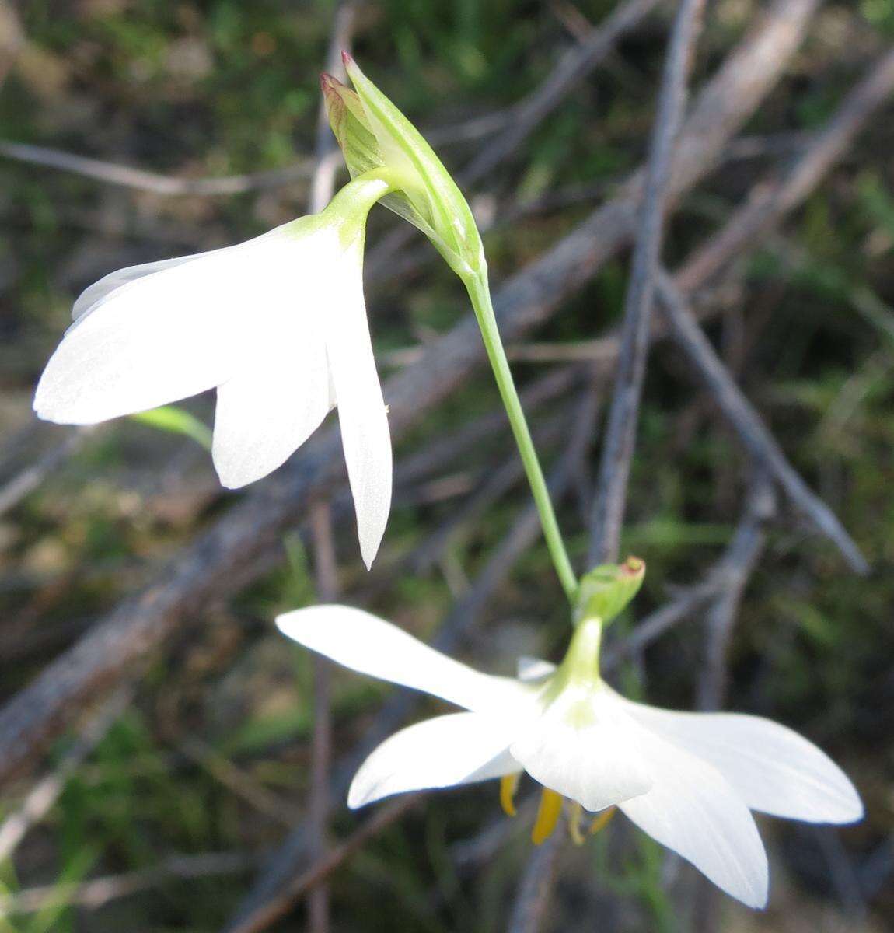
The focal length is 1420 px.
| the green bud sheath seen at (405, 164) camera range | 0.078 meters |
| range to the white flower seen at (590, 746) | 0.080 meters |
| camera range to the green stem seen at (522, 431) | 0.082 meters |
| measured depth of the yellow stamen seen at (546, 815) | 0.086 meters |
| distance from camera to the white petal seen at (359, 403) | 0.073 meters |
